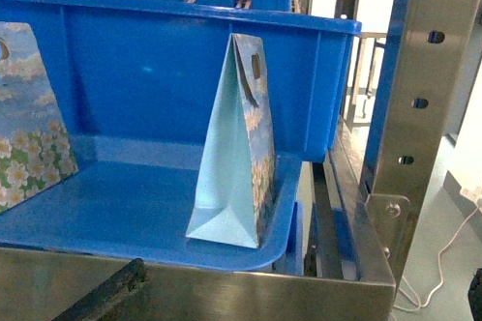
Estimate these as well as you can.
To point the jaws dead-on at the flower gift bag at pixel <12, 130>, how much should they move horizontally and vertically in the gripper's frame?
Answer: 24.7cm to the left; 6.1cm down
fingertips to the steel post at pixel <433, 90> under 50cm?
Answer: yep
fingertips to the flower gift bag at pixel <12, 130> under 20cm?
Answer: nope
